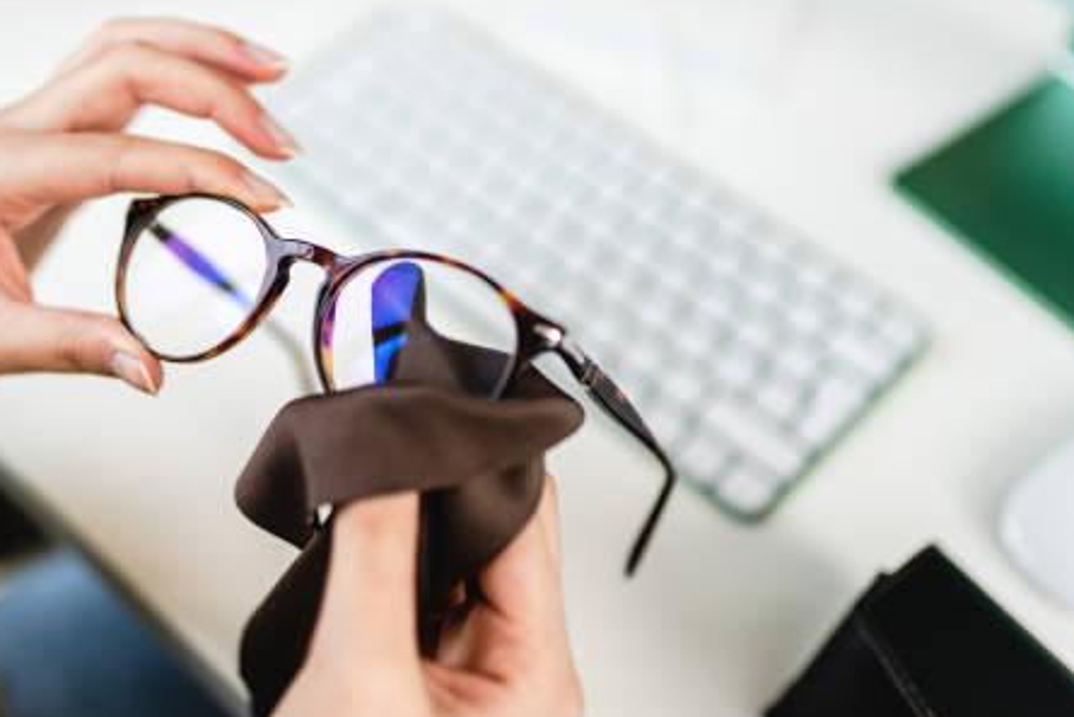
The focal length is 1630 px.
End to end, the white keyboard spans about 25 cm.
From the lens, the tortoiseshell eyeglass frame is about 48 cm away.
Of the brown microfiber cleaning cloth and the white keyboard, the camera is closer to the brown microfiber cleaning cloth.
